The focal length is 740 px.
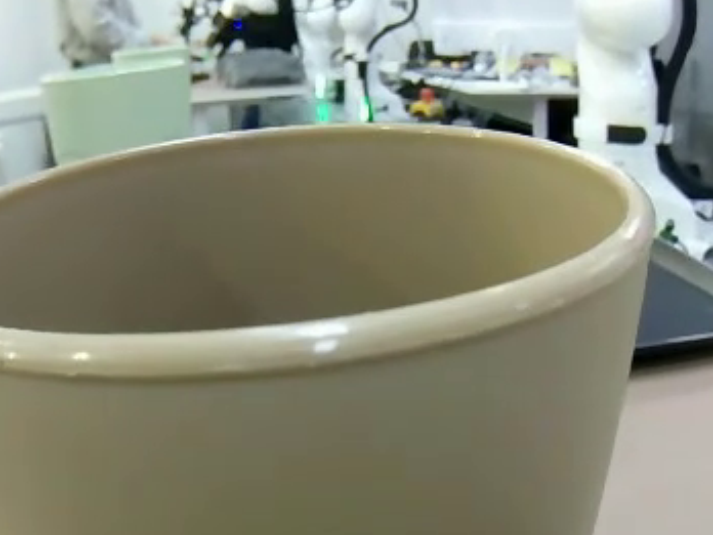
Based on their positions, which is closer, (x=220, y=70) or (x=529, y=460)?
(x=529, y=460)

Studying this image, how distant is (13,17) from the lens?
365.4 centimetres

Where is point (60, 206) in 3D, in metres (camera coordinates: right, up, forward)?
(-0.043, 0.010, 0.104)

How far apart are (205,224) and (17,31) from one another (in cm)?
423.6

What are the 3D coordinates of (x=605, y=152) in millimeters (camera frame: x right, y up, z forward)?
(330, 156, 948)

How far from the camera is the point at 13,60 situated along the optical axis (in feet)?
12.073

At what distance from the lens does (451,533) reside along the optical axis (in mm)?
62

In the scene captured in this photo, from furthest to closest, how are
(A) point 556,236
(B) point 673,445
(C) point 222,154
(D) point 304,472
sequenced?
(B) point 673,445
(C) point 222,154
(A) point 556,236
(D) point 304,472

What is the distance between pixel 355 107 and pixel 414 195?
2.449 metres

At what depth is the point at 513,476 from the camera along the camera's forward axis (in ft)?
0.205

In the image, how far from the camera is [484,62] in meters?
2.520

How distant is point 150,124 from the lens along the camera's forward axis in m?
0.401

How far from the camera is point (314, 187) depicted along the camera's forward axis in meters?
0.121

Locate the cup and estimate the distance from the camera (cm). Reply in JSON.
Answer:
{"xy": [277, 476], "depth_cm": 5.5}

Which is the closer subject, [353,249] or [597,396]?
[597,396]

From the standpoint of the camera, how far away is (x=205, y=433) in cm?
5.3

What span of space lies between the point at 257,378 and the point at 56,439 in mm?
17

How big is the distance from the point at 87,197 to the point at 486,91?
2.353 meters
